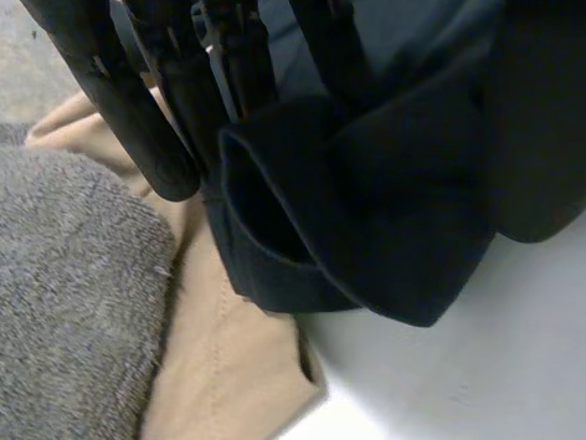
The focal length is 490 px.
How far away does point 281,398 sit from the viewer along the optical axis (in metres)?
0.134

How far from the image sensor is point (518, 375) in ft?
0.347

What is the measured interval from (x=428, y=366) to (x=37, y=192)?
0.590ft

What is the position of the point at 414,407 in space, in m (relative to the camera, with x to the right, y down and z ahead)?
(0.029, 0.045, 0.115)

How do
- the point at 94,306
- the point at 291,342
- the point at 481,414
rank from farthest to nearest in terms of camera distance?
the point at 94,306, the point at 291,342, the point at 481,414

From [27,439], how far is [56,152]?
13.6 cm

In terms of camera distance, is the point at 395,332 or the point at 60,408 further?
the point at 60,408

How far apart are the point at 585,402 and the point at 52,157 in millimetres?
231

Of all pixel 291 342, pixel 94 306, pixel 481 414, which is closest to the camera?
pixel 481 414

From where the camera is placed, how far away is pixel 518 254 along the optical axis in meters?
0.119

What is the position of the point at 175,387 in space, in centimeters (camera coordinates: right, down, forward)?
(-4.1, 5.8, 17.0)

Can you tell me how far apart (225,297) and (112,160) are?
12.0 centimetres

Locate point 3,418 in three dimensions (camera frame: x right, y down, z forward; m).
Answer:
(-0.097, 0.066, 0.164)

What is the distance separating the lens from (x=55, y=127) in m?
0.302

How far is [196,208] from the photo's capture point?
0.216 meters

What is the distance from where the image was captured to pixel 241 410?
0.142 meters

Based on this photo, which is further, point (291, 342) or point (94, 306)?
point (94, 306)

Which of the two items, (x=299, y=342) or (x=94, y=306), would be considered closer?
(x=299, y=342)

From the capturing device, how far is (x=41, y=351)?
0.178 meters

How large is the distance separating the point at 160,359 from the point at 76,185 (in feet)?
0.271

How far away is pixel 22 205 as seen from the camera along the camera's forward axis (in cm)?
21.1

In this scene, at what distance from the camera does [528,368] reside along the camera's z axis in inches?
4.15
